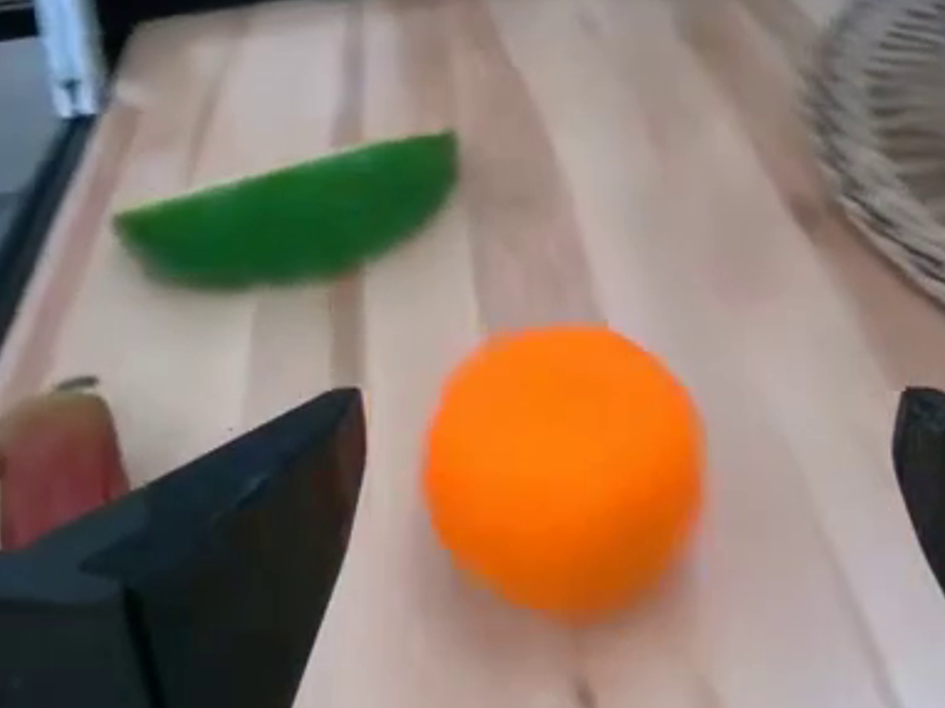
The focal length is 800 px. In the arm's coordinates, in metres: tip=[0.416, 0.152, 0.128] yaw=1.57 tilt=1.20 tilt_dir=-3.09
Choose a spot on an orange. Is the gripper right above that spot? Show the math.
Orange: at (562, 466)
Where the gripper would land: below the picture
Offset right in the picture: about -0.017 m
Offset up in the picture: about 0.044 m
Picture right, in the arm's axes = (cos(yaw), sin(yaw)) = (cos(1.57), sin(1.57)) = (0.001, 1.000)
Picture up, in the arm's axes = (-sin(yaw), cos(yaw)) = (-1.000, 0.001)
Move = offset right * picture right + offset up * picture up = -0.017 * (0.001, 1.000) + 0.044 * (-1.000, 0.001) = (-0.044, -0.017) m
New position = tip + move = (0.416, 0.152) + (-0.044, -0.017) = (0.372, 0.135) m
Distance to move = sqrt((-0.044)^2 + (-0.017)^2) = 0.047 m
Lined up (within 0.02 m)? 0.047 >= 0.02, so no
